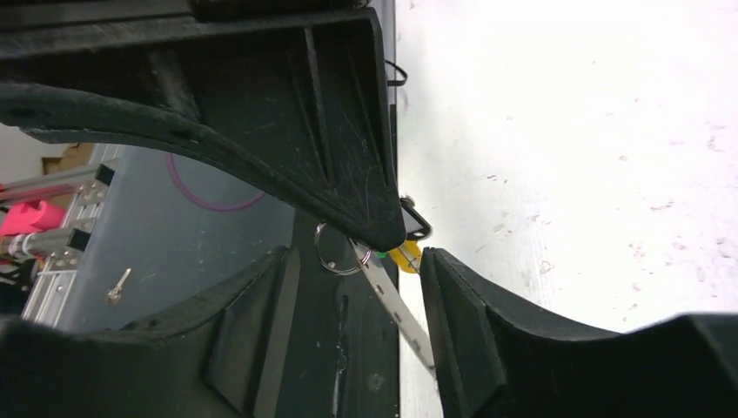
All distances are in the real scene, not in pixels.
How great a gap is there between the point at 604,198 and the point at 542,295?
0.387ft

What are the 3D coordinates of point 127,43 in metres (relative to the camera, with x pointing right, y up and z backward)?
(-0.054, 0.037, -0.084)

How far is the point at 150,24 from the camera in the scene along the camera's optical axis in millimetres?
86

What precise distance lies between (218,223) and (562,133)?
17.69 inches

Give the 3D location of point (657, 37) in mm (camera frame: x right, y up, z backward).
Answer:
(338, 198, -432)

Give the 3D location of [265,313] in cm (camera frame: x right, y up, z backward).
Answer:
(-2.8, -2.9, -10.5)

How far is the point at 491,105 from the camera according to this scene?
1.526 feet

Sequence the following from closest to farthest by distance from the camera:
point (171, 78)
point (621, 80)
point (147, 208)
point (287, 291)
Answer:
point (171, 78) → point (287, 291) → point (621, 80) → point (147, 208)

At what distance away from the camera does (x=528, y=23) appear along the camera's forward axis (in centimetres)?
50.6

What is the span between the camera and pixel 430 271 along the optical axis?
0.136m

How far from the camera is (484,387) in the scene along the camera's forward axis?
0.076m

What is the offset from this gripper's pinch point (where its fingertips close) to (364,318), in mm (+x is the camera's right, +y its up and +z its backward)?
(1, -97, -248)

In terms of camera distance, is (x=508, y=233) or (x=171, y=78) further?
(x=508, y=233)

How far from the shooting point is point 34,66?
0.079 meters

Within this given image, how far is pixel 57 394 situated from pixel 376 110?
0.108m

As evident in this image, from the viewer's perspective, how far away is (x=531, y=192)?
40.0 cm

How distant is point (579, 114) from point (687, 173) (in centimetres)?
11.9

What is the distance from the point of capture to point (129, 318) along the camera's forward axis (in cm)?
50.1

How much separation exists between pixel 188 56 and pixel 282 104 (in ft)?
0.092

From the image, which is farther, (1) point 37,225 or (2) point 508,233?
(1) point 37,225

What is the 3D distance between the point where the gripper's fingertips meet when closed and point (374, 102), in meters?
0.059

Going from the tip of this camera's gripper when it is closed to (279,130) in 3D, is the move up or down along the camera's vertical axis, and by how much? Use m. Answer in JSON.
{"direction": "up", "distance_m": 0.042}

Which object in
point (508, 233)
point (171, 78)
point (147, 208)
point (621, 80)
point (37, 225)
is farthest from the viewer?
point (37, 225)

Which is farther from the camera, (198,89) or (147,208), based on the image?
(147,208)

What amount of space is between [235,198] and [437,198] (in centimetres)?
28.5

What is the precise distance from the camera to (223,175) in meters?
0.564

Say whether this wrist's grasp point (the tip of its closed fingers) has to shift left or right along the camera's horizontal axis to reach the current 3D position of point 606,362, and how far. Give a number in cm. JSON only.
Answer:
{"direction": "right", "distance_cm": 3.1}
